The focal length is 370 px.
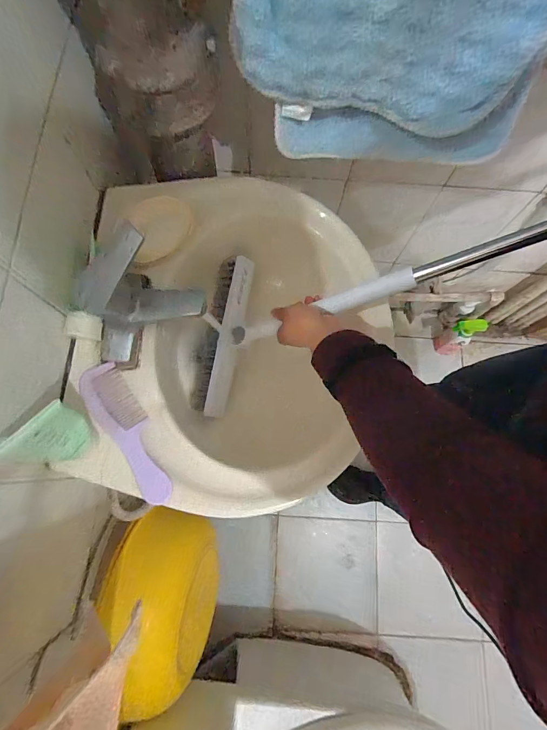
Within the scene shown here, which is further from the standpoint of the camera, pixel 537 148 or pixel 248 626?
pixel 248 626

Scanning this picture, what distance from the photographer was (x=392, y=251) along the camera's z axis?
0.955 metres

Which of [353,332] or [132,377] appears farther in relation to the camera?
[132,377]

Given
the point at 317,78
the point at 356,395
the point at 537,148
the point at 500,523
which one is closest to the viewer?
the point at 500,523

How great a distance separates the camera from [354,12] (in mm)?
359

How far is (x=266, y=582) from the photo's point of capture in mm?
1088

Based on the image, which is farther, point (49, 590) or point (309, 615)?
point (309, 615)

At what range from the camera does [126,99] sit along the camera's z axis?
43.2 cm

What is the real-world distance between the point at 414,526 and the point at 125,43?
0.524 meters

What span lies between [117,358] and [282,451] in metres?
0.285

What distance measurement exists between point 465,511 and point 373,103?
18.56 inches

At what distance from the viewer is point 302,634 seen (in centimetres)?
106.2

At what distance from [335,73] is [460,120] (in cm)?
16.7

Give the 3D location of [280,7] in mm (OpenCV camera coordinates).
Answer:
(7, -347, 356)

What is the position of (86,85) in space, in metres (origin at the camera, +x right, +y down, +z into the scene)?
(-0.248, -0.370, 0.484)

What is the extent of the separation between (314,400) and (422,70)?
44.3 cm

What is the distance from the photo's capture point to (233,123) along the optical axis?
0.636 m

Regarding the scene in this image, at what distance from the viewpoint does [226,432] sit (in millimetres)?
578

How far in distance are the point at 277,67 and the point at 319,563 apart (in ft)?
3.903

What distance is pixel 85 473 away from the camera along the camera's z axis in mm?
428

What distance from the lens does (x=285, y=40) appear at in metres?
0.381

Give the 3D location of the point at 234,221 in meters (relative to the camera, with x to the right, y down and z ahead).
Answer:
(-0.060, -0.221, 0.564)

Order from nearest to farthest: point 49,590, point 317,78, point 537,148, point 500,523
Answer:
point 500,523
point 317,78
point 49,590
point 537,148
